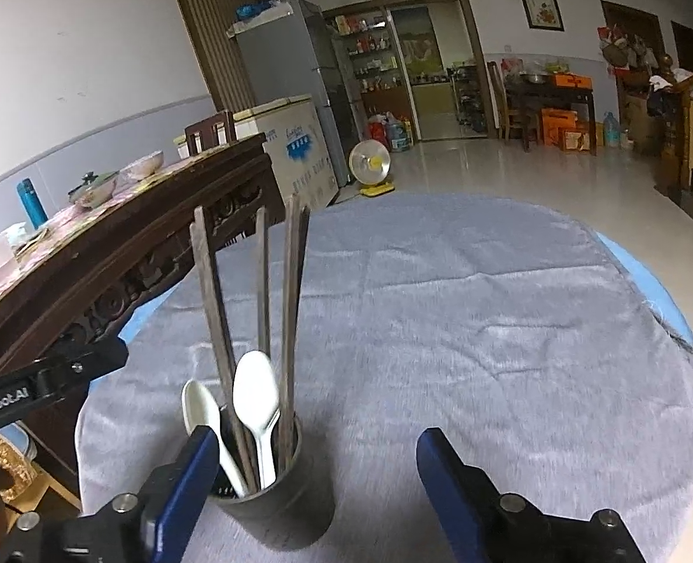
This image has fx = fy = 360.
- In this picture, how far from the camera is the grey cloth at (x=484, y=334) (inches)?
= 15
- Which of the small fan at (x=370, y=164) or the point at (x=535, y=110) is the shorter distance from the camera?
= small fan at (x=370, y=164)
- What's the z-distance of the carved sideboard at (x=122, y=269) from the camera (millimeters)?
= 573
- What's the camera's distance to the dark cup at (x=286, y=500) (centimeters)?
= 18
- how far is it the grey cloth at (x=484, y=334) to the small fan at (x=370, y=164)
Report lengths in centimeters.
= 251
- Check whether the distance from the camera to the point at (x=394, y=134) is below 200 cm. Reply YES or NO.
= NO
